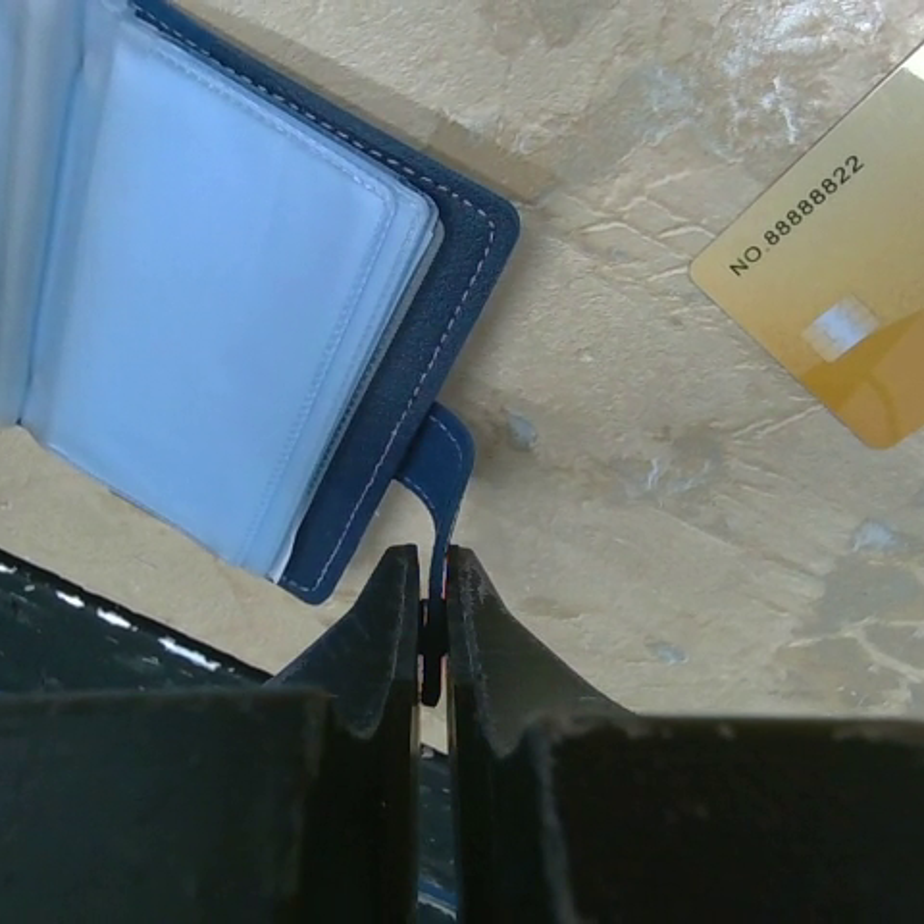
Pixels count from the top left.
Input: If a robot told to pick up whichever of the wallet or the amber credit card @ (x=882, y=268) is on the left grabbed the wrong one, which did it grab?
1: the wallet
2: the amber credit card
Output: 2
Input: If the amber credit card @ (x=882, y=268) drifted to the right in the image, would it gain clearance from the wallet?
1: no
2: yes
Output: 2
